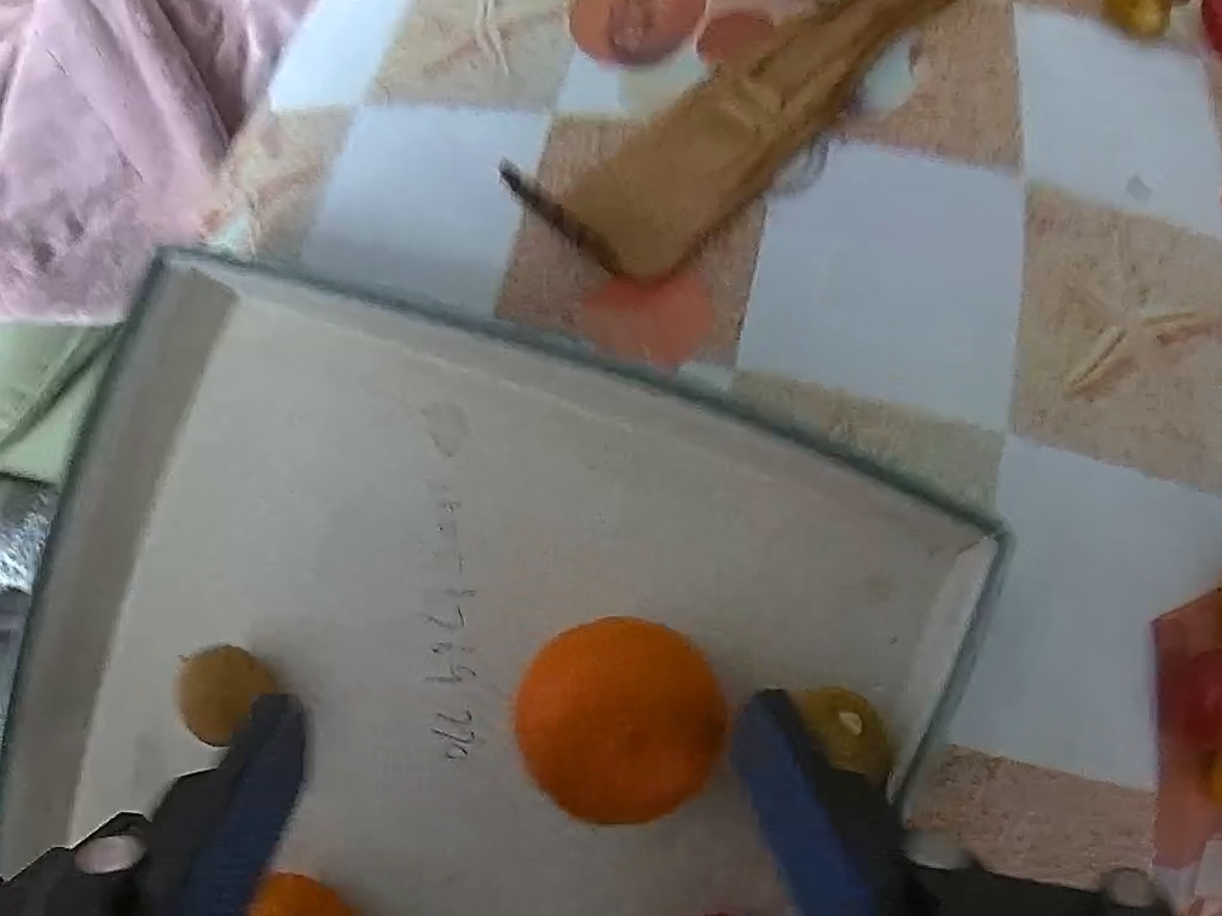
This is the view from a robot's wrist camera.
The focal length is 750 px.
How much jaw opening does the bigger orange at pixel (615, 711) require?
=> The width of the bigger orange at pixel (615, 711) is 3.7 centimetres.
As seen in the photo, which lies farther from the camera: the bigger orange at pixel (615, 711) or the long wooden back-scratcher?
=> As for the bigger orange at pixel (615, 711) and the long wooden back-scratcher, the farther away is the long wooden back-scratcher.
